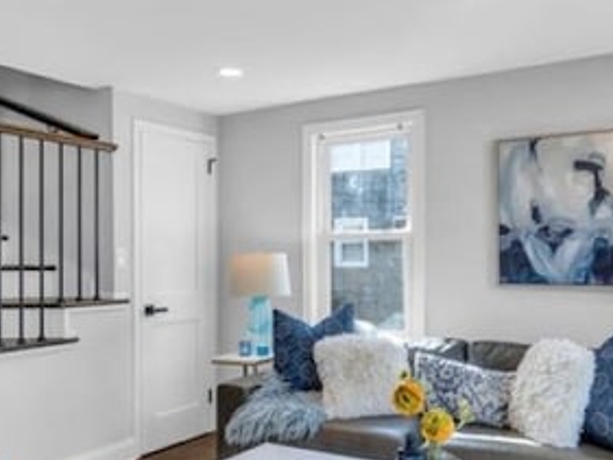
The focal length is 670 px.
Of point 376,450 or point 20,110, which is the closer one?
point 376,450

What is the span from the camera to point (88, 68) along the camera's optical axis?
3.83 m

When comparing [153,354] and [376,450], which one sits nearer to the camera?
[376,450]

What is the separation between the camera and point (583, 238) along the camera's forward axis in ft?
11.3

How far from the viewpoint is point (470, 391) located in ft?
9.79

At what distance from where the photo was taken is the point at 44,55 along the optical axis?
3.58 meters

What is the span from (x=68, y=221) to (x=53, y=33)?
5.28ft

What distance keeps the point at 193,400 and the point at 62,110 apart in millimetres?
2132

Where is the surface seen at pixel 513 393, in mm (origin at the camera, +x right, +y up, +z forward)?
(914, -720, 2892)

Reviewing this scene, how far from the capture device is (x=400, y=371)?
3.21 meters

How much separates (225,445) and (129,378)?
1082mm

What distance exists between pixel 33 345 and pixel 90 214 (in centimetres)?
108

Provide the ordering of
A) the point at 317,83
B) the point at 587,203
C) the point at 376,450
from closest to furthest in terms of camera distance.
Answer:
the point at 376,450 → the point at 587,203 → the point at 317,83

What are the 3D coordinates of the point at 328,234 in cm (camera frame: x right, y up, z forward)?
(15, -3, 448)

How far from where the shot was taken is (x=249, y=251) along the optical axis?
4.79m

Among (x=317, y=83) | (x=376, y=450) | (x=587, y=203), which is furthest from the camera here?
(x=317, y=83)

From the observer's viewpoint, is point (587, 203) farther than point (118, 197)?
No

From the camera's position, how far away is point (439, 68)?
3745 mm

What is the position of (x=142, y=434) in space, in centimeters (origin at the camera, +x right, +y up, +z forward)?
(-101, -128, 422)

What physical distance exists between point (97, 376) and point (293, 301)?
1.34m

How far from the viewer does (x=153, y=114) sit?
14.7 ft

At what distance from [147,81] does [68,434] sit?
2.06 metres

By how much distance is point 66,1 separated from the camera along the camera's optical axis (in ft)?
9.27
